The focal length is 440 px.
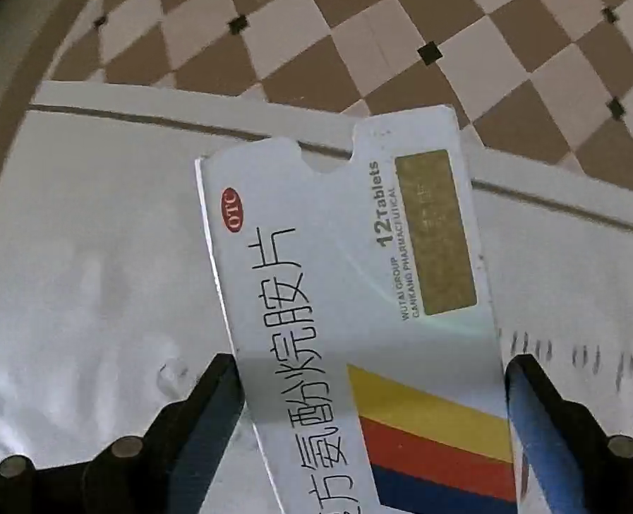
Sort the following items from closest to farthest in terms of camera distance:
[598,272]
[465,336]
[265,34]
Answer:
1. [465,336]
2. [598,272]
3. [265,34]

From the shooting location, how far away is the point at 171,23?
287 millimetres

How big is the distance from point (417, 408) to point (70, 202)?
26.1 centimetres

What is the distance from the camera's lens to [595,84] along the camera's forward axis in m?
0.24

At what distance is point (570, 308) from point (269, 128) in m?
0.21

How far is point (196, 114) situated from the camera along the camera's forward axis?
0.27m

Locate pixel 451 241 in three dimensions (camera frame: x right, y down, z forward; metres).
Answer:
(0.037, -0.004, 0.115)

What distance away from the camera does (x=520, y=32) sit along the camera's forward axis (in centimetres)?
25.5

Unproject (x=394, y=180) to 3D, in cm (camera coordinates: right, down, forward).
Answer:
(2.2, -2.2, 12.0)

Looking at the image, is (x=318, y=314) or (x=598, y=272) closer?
(x=318, y=314)

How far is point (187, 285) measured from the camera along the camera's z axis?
0.24m

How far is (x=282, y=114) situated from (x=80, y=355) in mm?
197

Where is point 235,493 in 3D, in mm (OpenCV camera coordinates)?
(-49, 132, 215)

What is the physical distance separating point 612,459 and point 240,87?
27.5 centimetres

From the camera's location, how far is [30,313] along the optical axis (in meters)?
0.25

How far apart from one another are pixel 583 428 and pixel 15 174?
0.37 meters

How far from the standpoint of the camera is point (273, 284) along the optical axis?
0.12 meters

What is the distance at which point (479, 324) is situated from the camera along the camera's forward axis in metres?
0.11

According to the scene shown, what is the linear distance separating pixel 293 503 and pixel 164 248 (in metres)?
0.18

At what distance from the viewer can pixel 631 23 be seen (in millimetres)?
249

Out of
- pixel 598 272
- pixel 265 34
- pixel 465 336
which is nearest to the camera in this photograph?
pixel 465 336

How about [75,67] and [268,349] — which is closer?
[268,349]

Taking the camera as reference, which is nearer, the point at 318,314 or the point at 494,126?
the point at 318,314
